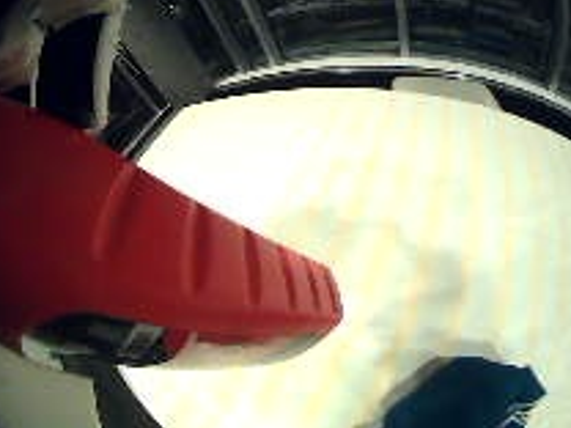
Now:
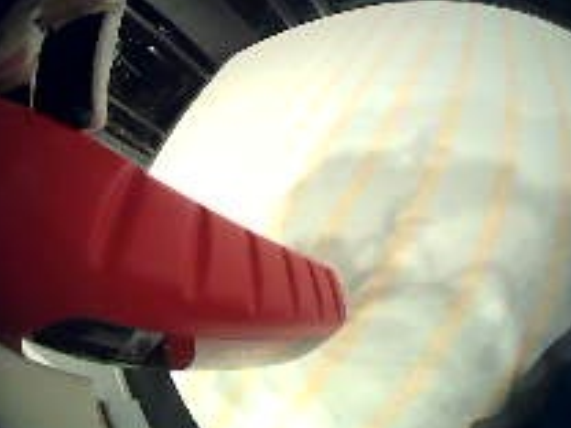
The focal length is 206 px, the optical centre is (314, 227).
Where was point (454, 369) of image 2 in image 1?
[337, 394]
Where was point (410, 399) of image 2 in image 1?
[315, 412]
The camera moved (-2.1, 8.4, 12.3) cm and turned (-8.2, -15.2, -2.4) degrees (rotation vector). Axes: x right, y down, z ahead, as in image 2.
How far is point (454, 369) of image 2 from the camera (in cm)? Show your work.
Same point in image 1: (337, 394)
Lens distortion: too large to triangulate
Depth by eye ≈ 11.4 cm
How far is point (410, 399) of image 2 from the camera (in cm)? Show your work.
Same point in image 1: (315, 412)
Lens distortion: too large to triangulate
Depth by eye ≈ 11.9 cm
